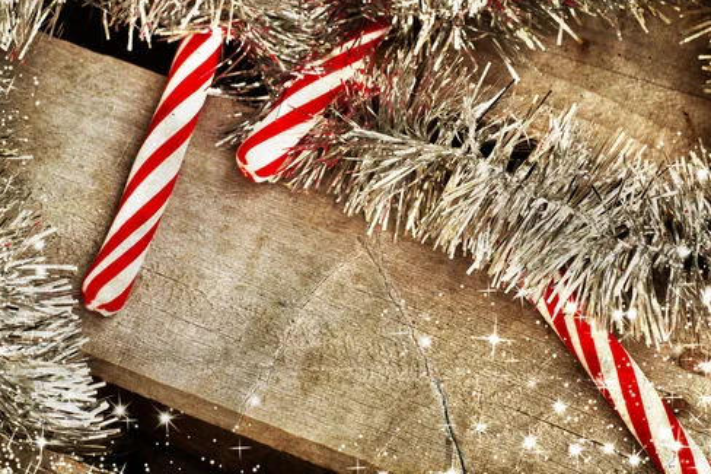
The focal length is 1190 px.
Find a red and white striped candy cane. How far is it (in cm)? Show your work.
Position in the image: (152, 172)
Edge pixels: (99, 309), (216, 29)
Apparent size = √((216 - 99)² + (309 - 29)²) = 303 px
Real size ≈ 9.5 cm
Depth = focal length × real size / apparent size = 1190 × 9.5 / 303 = 37.3 cm
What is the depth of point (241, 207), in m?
0.38
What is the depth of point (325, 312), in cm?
37.7
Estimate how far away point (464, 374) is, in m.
0.37
